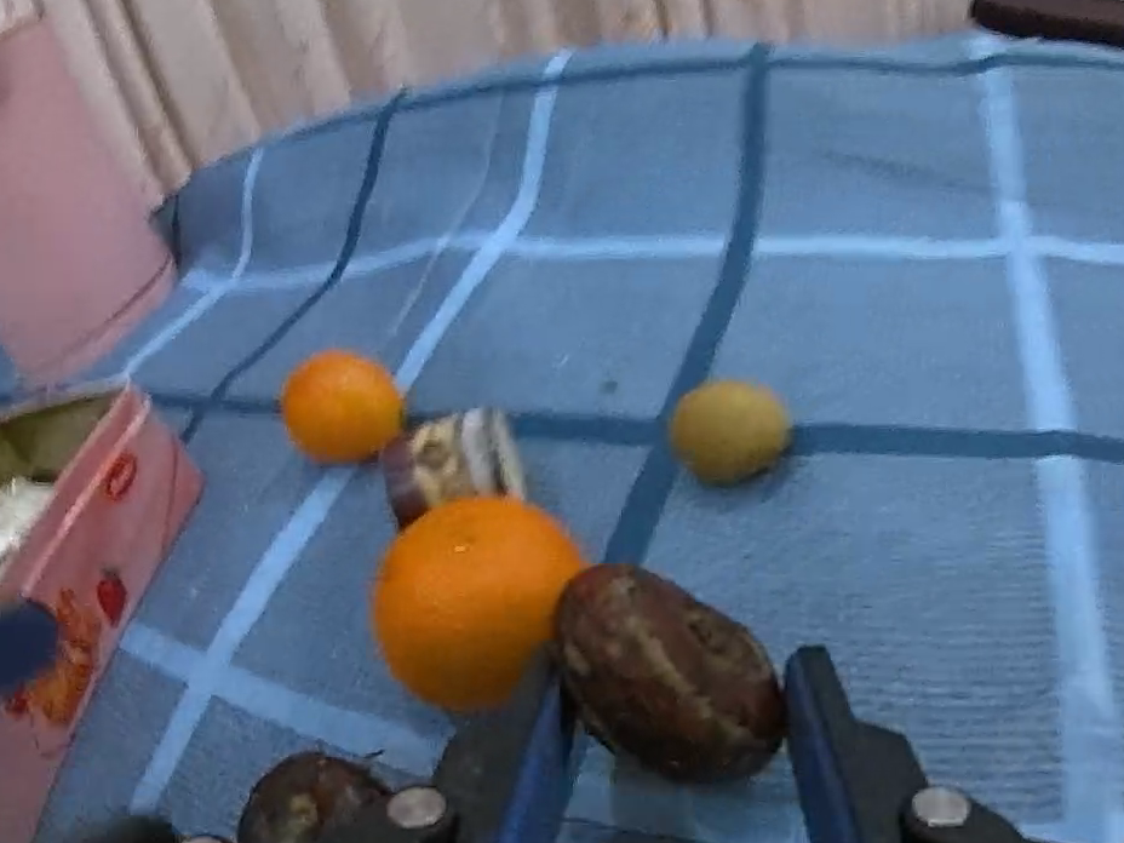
Prompt: If a spotlight sweeping sideways lit the mottled brown fruit seen at (665, 677) first and then the orange seen at (469, 584), which way was it moving, left or right?
Response: left

Prompt: Moving a pointer rightward across the image, is the mottled brown fruit seen at (665, 677) reached after the orange seen at (469, 584)?
Response: yes

